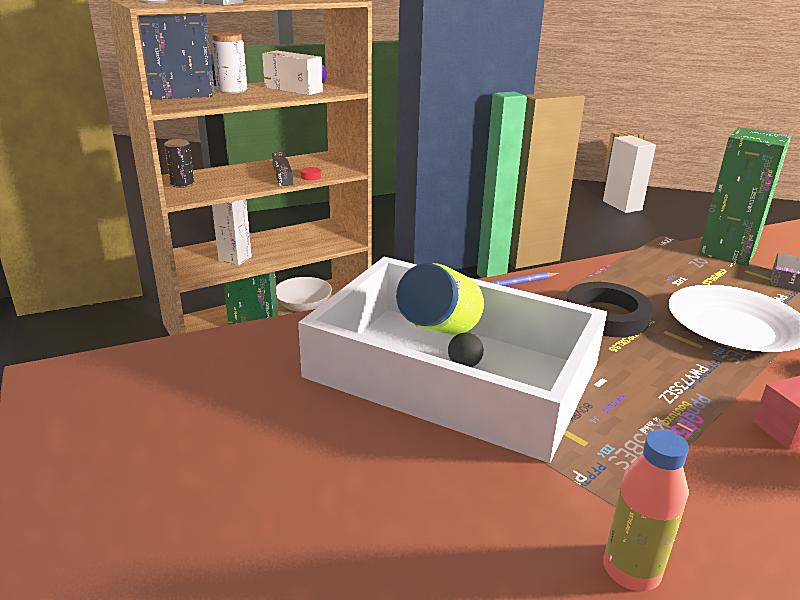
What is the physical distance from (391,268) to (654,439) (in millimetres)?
465

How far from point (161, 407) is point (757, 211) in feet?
2.993

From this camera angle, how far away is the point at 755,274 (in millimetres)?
1055

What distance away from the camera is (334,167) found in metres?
2.061

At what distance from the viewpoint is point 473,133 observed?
231.5 centimetres

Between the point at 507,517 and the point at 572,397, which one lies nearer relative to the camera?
the point at 507,517

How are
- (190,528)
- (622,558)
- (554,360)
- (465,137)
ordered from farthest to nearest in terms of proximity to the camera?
1. (465,137)
2. (554,360)
3. (190,528)
4. (622,558)

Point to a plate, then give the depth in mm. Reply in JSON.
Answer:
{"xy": [737, 318], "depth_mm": 923}

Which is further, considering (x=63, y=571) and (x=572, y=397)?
(x=572, y=397)

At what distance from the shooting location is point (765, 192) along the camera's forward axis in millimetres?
1024

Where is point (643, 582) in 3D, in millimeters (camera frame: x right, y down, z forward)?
(195, 226, 534)

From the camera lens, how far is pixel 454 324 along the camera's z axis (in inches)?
29.35

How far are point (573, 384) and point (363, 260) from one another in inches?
60.56

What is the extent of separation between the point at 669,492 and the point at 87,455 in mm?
537

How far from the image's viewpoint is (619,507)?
1.726ft

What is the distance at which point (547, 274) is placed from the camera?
1.019m

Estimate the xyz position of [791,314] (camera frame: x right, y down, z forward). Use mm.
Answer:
(531, 20, 905)

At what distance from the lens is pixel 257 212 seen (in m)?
3.028

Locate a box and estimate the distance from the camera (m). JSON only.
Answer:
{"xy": [743, 194], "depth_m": 1.043}
